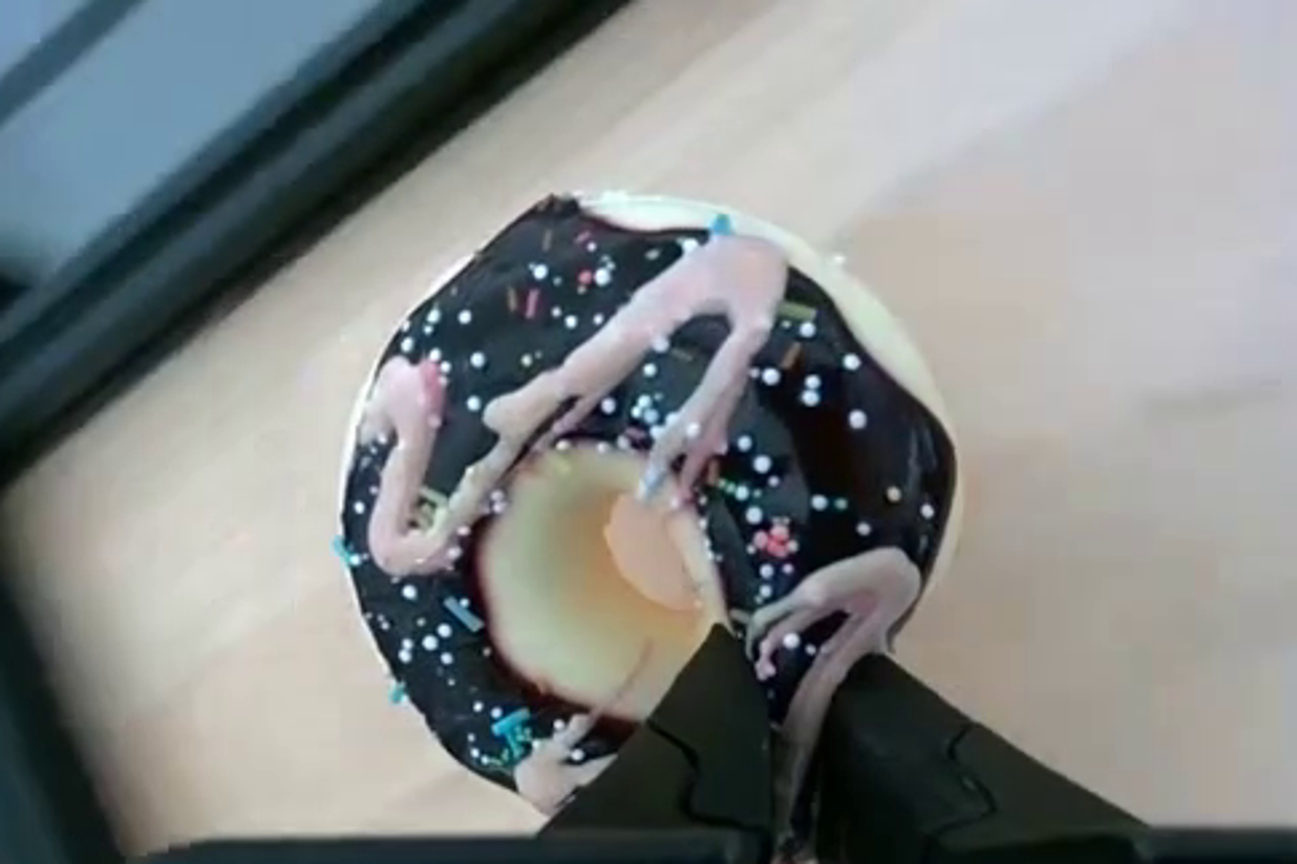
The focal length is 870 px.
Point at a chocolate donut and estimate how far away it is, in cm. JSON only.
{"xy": [648, 397], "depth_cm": 9.2}
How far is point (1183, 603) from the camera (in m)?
0.146
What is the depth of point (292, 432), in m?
0.194
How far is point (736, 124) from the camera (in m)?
0.172
